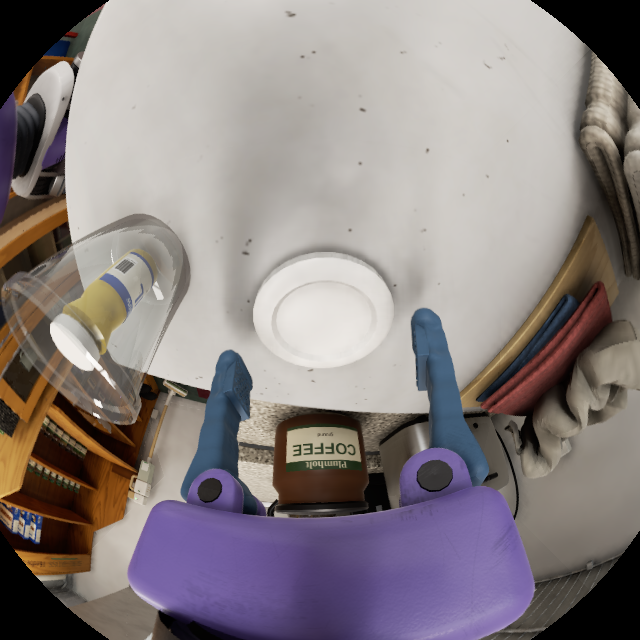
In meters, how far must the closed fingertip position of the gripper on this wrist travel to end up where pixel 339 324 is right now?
0.022

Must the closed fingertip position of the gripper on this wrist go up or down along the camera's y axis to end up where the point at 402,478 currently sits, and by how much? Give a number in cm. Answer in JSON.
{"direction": "down", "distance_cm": 2.1}

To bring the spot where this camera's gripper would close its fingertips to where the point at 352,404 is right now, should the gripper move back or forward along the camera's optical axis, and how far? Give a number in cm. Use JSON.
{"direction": "forward", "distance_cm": 9.6}

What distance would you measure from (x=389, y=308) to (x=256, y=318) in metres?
0.082

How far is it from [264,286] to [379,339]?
0.083 meters

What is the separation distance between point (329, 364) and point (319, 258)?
0.083m

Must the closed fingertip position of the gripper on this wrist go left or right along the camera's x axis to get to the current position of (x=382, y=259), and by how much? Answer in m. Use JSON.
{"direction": "right", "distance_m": 0.033}

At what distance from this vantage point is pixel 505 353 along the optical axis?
0.183 meters

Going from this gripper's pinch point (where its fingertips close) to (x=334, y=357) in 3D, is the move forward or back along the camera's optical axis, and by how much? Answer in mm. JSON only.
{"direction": "forward", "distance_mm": 31}

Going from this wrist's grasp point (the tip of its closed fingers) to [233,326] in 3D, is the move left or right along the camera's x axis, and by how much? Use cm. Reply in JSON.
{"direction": "left", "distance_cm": 6.5}

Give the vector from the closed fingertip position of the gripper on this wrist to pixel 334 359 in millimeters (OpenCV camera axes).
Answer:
(7, 11, 31)

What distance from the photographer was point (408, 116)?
75mm

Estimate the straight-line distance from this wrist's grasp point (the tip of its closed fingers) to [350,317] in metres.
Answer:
0.027

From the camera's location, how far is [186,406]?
1.880 metres

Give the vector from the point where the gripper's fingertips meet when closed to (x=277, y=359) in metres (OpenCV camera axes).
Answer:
(-0.037, 0.013, 0.045)

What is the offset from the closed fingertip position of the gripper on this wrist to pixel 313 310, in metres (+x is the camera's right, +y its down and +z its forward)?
(-0.007, -0.024, 0.005)

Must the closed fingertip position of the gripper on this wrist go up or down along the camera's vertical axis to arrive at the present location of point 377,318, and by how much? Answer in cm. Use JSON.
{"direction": "up", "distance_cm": 1.9}

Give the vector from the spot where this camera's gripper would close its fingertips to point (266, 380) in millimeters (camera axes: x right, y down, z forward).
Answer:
(-51, 36, 63)

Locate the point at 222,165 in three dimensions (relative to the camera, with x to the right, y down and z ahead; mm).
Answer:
(-48, -76, 89)

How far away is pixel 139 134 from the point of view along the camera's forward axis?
0.220ft
